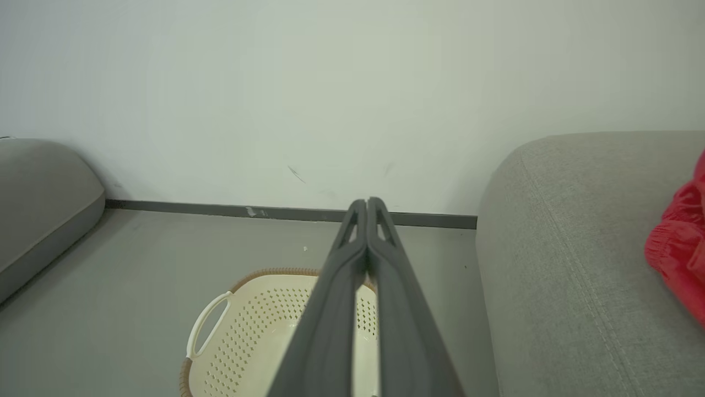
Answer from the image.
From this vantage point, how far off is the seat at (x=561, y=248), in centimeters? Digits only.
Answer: 25.7
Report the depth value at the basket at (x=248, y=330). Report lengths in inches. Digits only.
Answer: 19.9
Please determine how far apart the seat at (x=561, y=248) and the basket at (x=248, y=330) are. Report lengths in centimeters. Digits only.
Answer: 50.6
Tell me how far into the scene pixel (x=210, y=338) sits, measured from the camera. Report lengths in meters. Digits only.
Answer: 0.418
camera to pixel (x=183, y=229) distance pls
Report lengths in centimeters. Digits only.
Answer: 87.7
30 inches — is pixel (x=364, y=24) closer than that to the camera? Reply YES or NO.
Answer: YES
